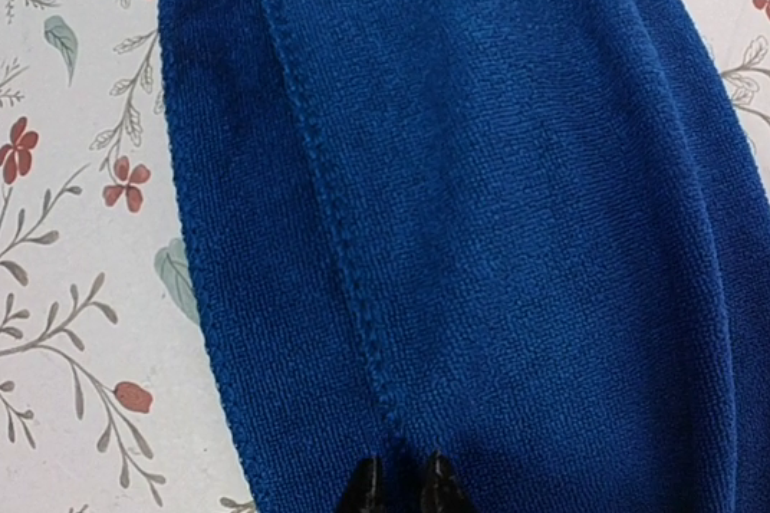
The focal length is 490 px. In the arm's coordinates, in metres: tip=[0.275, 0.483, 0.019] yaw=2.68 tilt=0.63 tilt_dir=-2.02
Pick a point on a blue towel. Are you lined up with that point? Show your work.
Blue towel: pixel (509, 171)
Spot straight below the gripper: (402, 468)
Offset right in the picture ~ 0.026 m
Offset up in the picture ~ 0.065 m
Picture right, in the arm's axes = (cos(yaw), sin(yaw)) = (cos(2.68), sin(2.68)) = (-0.895, 0.445)
Picture up, in the arm's axes = (-sin(yaw), cos(yaw)) = (-0.445, -0.895)
Move = offset right * picture right + offset up * picture up = 0.026 * (-0.895, 0.445) + 0.065 * (-0.445, -0.895) = (-0.052, -0.047) m
Goal = tip + move = (0.275, 0.483) + (-0.052, -0.047) = (0.223, 0.436) m
Length of the move = sqrt((-0.052)**2 + (-0.047)**2) = 0.070 m
Lined up (within 0.02 m)? 0.070 >= 0.02, so no
